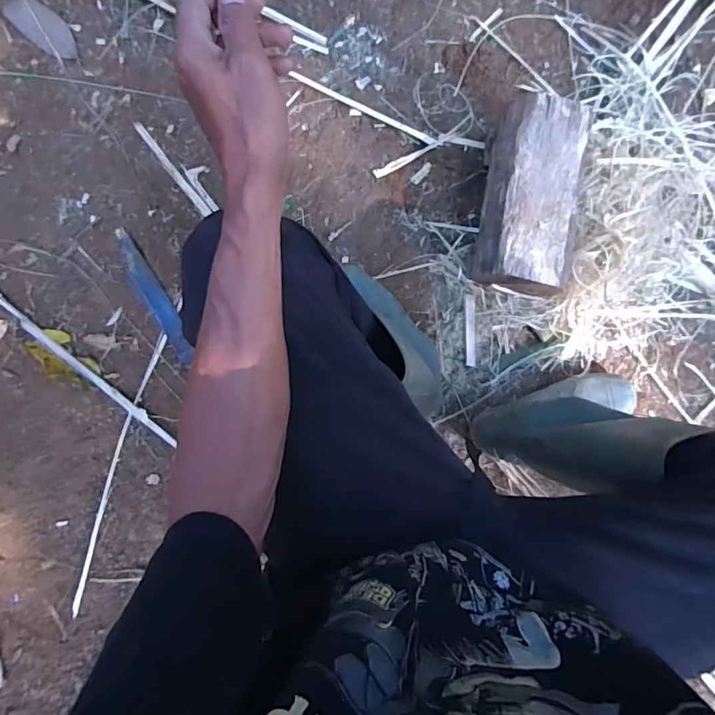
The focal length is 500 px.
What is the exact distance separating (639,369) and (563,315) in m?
0.17

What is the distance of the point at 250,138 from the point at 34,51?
2.712 feet

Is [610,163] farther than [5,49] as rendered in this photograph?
No

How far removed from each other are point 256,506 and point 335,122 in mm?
681

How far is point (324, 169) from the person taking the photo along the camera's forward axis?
80.0 centimetres

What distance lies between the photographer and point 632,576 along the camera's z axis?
42.7 cm

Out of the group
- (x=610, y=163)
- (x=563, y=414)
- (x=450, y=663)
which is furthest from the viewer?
(x=610, y=163)

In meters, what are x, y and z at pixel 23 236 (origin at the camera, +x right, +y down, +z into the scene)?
(-0.566, -0.207, 0.841)

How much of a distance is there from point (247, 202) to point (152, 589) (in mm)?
235

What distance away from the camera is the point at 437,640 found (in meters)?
0.32

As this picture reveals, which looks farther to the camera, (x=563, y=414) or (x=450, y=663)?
(x=563, y=414)

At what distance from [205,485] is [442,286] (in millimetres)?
567

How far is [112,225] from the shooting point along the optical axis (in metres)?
0.81

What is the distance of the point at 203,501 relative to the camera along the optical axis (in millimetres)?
327

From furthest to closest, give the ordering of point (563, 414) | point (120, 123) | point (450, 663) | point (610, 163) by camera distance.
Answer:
point (120, 123) → point (610, 163) → point (563, 414) → point (450, 663)

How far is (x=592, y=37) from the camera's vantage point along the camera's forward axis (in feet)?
2.67

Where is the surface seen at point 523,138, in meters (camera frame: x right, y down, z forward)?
(0.235, -0.310, 0.681)

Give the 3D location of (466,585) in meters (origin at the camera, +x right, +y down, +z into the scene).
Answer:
(0.081, 0.166, 0.373)

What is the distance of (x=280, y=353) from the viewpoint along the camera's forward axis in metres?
0.35

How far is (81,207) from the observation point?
812 millimetres

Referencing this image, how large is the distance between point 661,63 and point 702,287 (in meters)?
0.38

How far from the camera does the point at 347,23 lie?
0.82 meters

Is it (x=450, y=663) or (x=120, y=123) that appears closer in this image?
(x=450, y=663)
